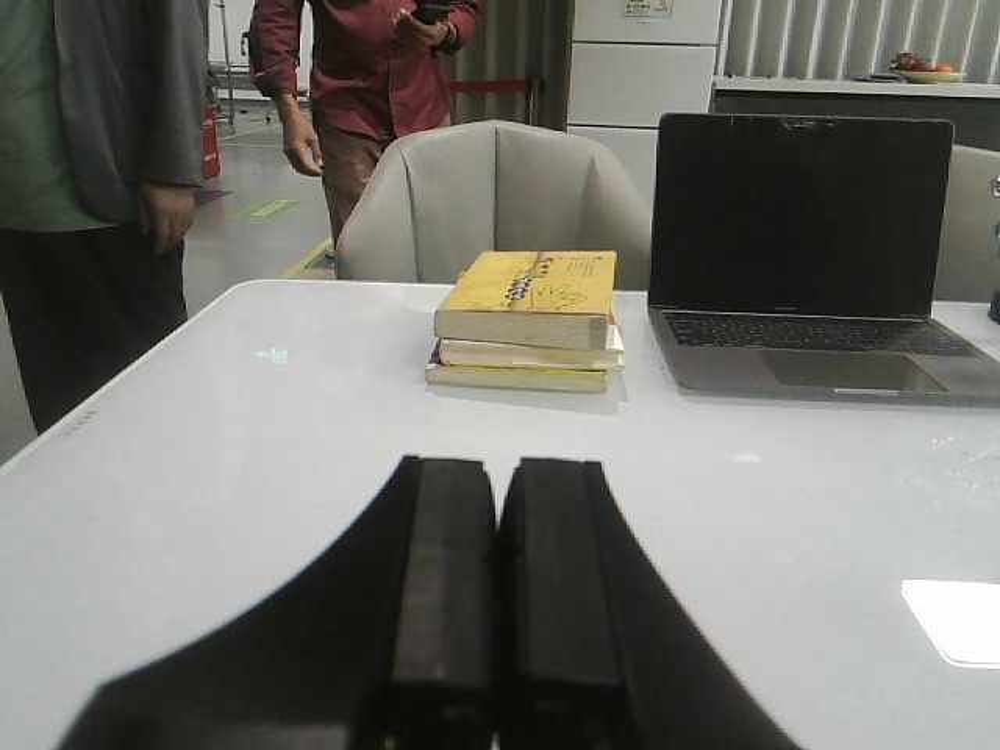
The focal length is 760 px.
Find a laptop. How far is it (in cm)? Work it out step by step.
Location: (797, 225)
Edges: (652, 250), (936, 261)
Size in the image = sqrt((936 - 652)^2 + (261 - 250)^2) = 284 px
True size: about 29.6 cm
Distance from the camera = focal length * true size / size in the image = 760 * 29.6 / 284 = 79.2 cm
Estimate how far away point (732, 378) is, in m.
0.657
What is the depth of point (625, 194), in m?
1.151
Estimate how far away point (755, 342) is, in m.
0.738
